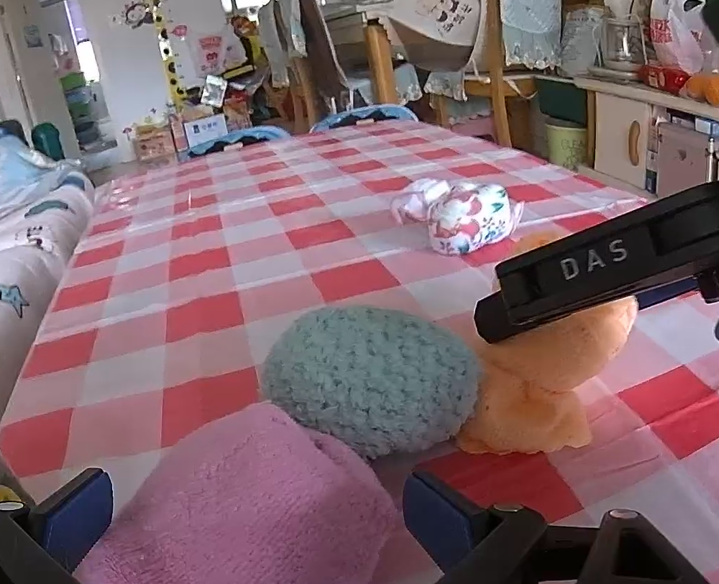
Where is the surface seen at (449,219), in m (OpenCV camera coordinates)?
(0.064, -0.051, 0.371)

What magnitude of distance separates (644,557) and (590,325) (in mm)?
134

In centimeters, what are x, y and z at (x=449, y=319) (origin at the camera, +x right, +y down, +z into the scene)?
(5.3, 1.5, 30.8)

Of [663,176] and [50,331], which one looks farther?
[663,176]

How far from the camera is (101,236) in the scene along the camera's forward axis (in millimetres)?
557

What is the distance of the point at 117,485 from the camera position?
0.209 m

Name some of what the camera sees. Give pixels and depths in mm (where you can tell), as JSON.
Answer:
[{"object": "pink towel", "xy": [247, 524]}, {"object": "teal knitted ball", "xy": [369, 377], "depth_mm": 185}]

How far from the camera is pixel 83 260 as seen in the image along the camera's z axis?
0.499 meters

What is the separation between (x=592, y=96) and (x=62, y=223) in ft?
5.225

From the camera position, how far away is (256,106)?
4.012m

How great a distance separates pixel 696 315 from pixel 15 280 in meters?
0.926

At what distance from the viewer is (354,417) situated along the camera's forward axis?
18.0 centimetres

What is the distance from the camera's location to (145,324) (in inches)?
13.76

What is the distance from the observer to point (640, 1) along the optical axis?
1360 mm

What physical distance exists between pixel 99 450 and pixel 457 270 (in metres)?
0.255

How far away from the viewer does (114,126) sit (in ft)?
12.082

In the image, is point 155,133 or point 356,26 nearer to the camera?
point 356,26

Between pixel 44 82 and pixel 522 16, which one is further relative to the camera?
pixel 44 82
